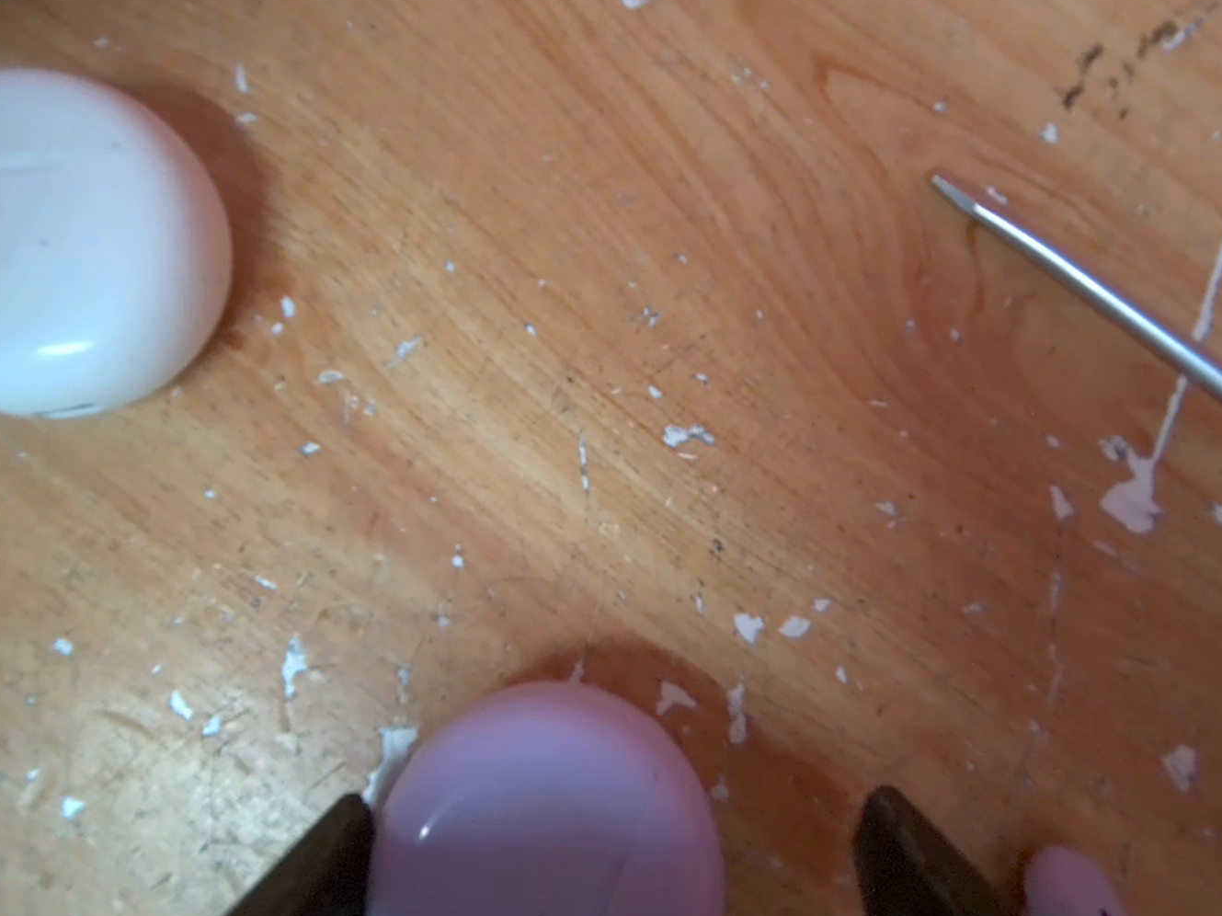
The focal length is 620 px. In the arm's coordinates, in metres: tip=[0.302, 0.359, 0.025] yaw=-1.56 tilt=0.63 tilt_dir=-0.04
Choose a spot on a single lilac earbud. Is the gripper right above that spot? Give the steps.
Single lilac earbud: pixel (1082, 915)
Where the gripper would land: (613, 821)
Offset right in the image ≈ 0.072 m
Offset up in the image ≈ -0.014 m
Image right, in the arm's axes = (cos(yaw), sin(yaw)) = (cos(-1.56), sin(-1.56)) = (0.011, -1.000)
Image up, in the arm's axes = (-sin(yaw), cos(yaw)) = (1.000, 0.011)
Move = offset right × image right + offset up × image up = 0.072 × (0.011, -1.000) + (-0.014) × (1.000, 0.011) = (-0.013, -0.072) m
Target = tip + move = (0.302, 0.359) + (-0.013, -0.072) = (0.289, 0.287) m
Length of the move = √((-0.013)² + (-0.072)²) = 0.073 m
Lined up (within 0.02 m)? 0.073 ≥ 0.02, so no
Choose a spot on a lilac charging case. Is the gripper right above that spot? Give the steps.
Lilac charging case: pixel (542, 863)
Where the gripper would land: (613, 821)
Offset right in the image ≈ -0.010 m
Offset up in the image ≈ 0.000 m
Image right, in the arm's axes = (cos(yaw), sin(yaw)) = (cos(-1.56), sin(-1.56)) = (0.011, -1.000)
Image up, in the arm's axes = (-sin(yaw), cos(yaw)) = (1.000, 0.011)
Move = offset right × image right + offset up × image up = -0.010 × (0.011, -1.000) + 0.000 × (1.000, 0.011) = (0.000, 0.010) m
Target = tip + move = (0.302, 0.359) + (0.000, 0.010) = (0.302, 0.369) m
Length of the move = √(0.000² + 0.010²) = 0.010 m
Lined up (within 0.02 m)? 0.010 < 0.02, so yes
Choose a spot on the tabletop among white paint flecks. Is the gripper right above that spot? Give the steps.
Tabletop among white paint flecks: pixel (1129, 502)
Where the gripper would land: (613, 821)
Offset right in the image ≈ 0.096 m
Offset up in the image ≈ 0.046 m
Image right, in the arm's axes = (cos(yaw), sin(yaw)) = (cos(-1.56), sin(-1.56)) = (0.011, -1.000)
Image up, in the arm's axes = (-sin(yaw), cos(yaw)) = (1.000, 0.011)
Move = offset right × image right + offset up × image up = 0.096 × (0.011, -1.000) + 0.046 × (1.000, 0.011) = (0.047, -0.095) m
Target = tip + move = (0.302, 0.359) + (0.047, -0.095) = (0.349, 0.264) m
Length of the move = √(0.047² + (-0.095)²) = 0.106 m
Lined up (within 0.02 m)? 0.106 ≥ 0.02, so no
